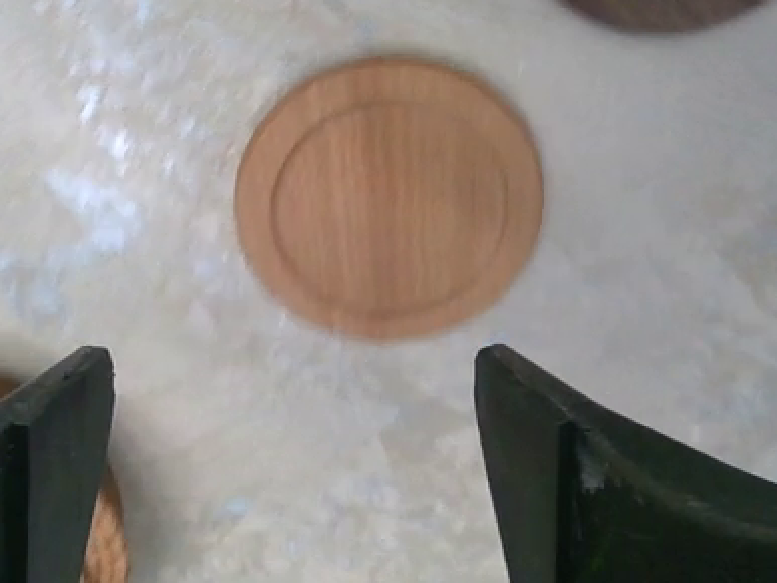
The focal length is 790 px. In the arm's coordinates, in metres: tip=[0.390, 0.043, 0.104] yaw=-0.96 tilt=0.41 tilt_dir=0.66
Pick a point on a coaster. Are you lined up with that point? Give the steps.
Coaster: pixel (390, 185)
Going straight down, the gripper lands at: (302, 187)
Offset right in the image: about 0.026 m
Offset up in the image: about 0.000 m
Image right, in the arm's axes = (cos(yaw), sin(yaw)) = (cos(-0.96), sin(-0.96)) = (0.574, -0.819)
Image up, in the arm's axes = (-sin(yaw), cos(yaw)) = (0.819, 0.574)
Move = offset right * image right + offset up * image up = 0.026 * (0.574, -0.819) + 0.000 * (0.819, 0.574) = (0.015, -0.021) m
Goal = tip + move = (0.390, 0.043) + (0.015, -0.021) = (0.405, 0.022) m
Length of the move = sqrt(0.015^2 + (-0.021)^2) = 0.026 m
Lined up (within 0.02 m)? 0.026 >= 0.02, so no
